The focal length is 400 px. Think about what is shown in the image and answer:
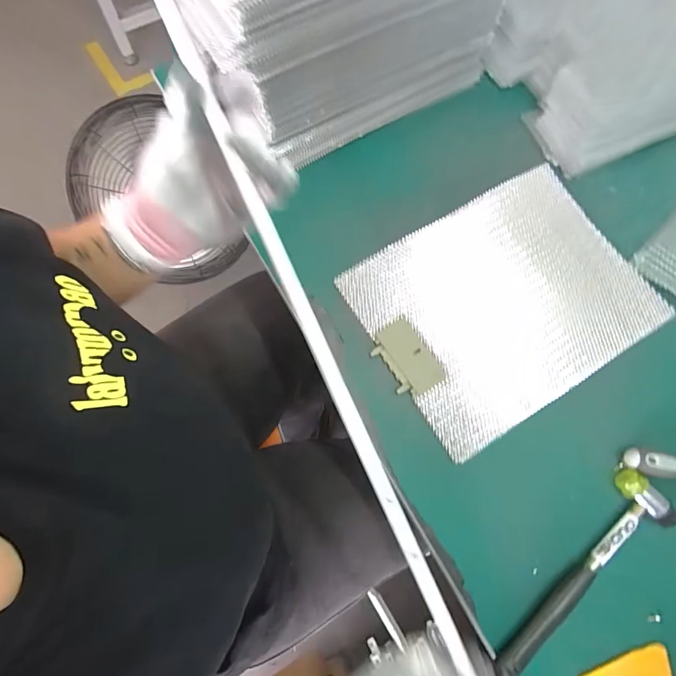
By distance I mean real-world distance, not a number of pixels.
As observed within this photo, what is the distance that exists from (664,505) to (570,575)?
0.123m

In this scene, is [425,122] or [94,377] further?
[425,122]

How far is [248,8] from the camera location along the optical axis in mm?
351

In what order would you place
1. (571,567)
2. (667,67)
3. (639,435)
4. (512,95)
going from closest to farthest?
(571,567) → (639,435) → (667,67) → (512,95)

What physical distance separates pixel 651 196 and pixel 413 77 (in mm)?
359

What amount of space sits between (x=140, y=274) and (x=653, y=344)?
0.563 metres

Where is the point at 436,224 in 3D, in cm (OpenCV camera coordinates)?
(12.1, -13.9, 50.2)

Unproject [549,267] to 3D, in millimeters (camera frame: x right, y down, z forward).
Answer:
(257, -84, 492)

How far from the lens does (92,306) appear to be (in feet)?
0.913

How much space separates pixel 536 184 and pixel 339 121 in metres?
0.265

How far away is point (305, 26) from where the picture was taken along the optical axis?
1.267 ft

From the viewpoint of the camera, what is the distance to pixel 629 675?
36.7 cm

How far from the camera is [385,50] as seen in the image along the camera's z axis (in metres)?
0.475

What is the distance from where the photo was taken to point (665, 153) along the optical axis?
554 mm

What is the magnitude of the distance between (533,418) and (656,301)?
0.717 ft

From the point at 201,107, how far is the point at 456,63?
17.35 inches

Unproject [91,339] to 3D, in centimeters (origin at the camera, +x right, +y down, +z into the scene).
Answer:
(-16.6, 0.2, 26.2)

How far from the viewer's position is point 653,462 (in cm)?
41.2

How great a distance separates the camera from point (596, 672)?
14.65 inches

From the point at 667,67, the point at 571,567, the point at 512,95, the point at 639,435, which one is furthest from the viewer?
the point at 512,95

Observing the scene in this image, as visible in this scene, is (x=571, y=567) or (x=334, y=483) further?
(x=334, y=483)

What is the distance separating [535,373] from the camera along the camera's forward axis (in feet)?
1.490

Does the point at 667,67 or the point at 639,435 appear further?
the point at 667,67
